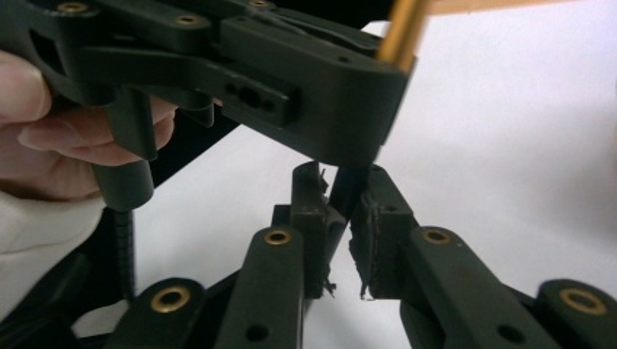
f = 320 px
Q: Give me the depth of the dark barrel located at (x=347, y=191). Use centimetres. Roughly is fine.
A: 9 centimeters
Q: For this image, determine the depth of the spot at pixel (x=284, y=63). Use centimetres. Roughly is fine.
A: 7 centimeters
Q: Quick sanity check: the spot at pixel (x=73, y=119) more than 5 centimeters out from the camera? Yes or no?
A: yes
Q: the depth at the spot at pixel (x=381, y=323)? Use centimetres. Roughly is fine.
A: 17 centimeters
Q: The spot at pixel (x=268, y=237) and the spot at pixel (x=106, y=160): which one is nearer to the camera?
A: the spot at pixel (x=268, y=237)
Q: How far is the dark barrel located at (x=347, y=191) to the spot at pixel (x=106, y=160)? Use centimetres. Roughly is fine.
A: 11 centimeters
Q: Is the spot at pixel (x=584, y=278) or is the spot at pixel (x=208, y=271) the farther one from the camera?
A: the spot at pixel (x=208, y=271)
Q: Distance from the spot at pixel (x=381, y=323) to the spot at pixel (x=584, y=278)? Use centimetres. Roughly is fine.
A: 10 centimeters
